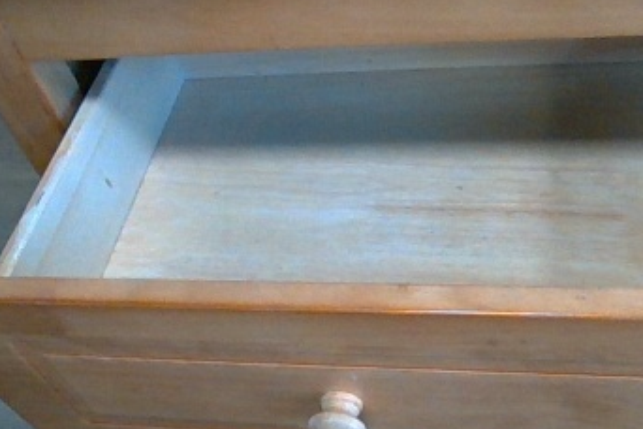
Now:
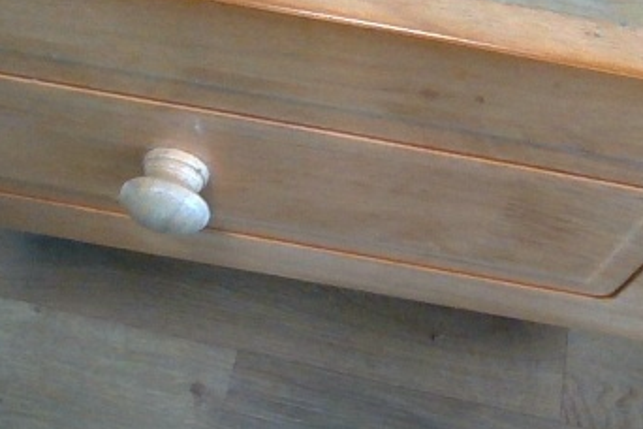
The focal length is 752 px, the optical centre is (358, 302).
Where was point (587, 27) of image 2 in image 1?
[576, 294]
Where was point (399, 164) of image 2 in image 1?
[484, 383]
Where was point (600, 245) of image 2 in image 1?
[637, 417]
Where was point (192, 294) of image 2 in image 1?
out of view
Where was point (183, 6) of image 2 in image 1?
[342, 317]
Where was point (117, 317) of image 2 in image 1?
out of view
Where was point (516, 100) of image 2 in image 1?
[544, 339]
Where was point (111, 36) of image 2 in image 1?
[302, 336]
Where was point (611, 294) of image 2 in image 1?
out of view
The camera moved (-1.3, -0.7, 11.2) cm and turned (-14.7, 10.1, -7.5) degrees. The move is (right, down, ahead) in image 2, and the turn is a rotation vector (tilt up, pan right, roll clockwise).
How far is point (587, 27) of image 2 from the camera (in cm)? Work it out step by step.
In image 1: (576, 294)
Lens distortion: small
Corrected for the turn = (576, 294) rotated by (14.7, -10.1, 7.5) degrees = (454, 120)
Parallax in x = 454 - 587 = -133 px
Pixels from centre = 454 - 358 = 96 px
Depth = (focal length * move right - pixels from centre * move ahead) / parallax = (752 * (-1.3) - 96 * 11.2) / (-133) = (-977.6 - 1075.2) / (-133) = -2052.8 / (-133) = 15.4 cm
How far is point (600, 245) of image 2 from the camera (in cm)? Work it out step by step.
In image 1: (637, 417)
Lens distortion: small
Corrected for the turn = (637, 417) rotated by (14.7, -10.1, 7.5) degrees = (488, 247)
Parallax in x = 488 - 600 = -112 px
Pixels from centre = 488 - 358 = 130 px
Depth = (focal length * move right - pixels from centre * move ahead) / parallax = (752 * (-1.3) - 130 * 11.2) / (-112) = (-977.6 - 1456) / (-112) = -2433.6 / (-112) = 21.7 cm
